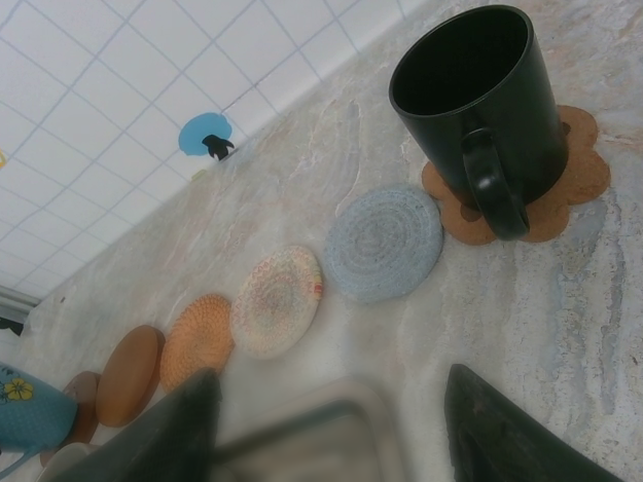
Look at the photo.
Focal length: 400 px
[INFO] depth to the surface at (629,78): 26.2 centimeters
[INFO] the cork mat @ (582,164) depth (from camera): 24.8 centimeters
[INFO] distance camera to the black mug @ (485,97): 19.2 centimeters
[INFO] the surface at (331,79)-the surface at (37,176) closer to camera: the surface at (331,79)
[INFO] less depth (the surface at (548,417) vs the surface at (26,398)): the surface at (548,417)
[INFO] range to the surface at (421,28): 43.4 centimeters
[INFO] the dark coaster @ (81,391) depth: 48.2 centimeters
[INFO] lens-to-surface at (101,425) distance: 44.4 centimeters
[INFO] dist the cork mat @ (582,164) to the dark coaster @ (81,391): 55.8 centimeters
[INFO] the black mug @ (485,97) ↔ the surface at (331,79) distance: 34.3 centimeters
